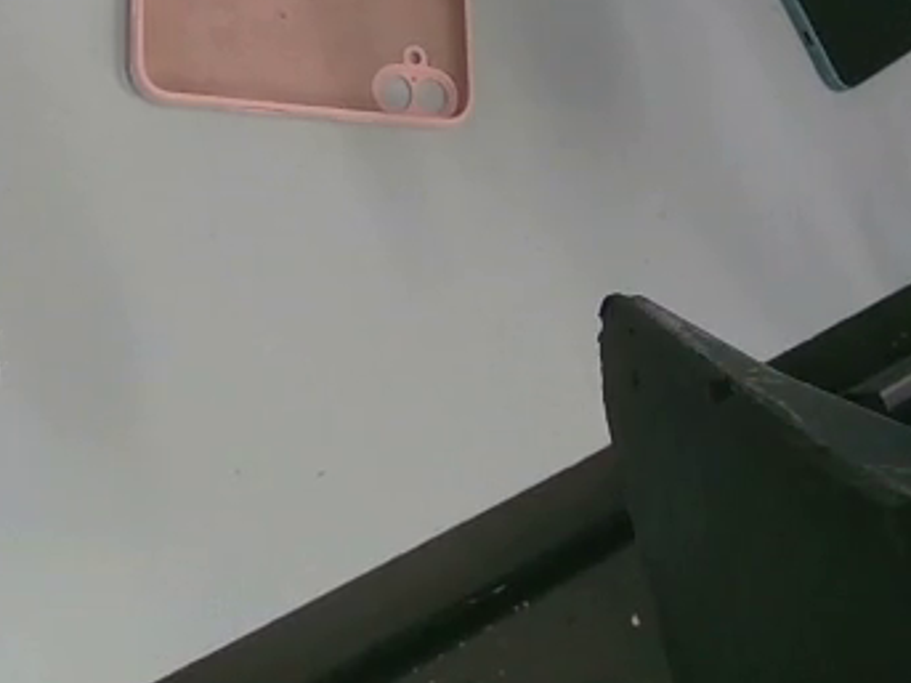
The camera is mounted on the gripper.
Is the pink phone case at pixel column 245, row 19 on the left or right of the gripper as seen in the photo? Use a full sentence.
Answer: The pink phone case is positioned to the gripper's left.
What's the along-axis gap between the gripper tips and the pink phone case? Use a full sentence.
Answer: In the pointing direction, the distance still to close between the jaws and the pink phone case is 24.7 centimetres.
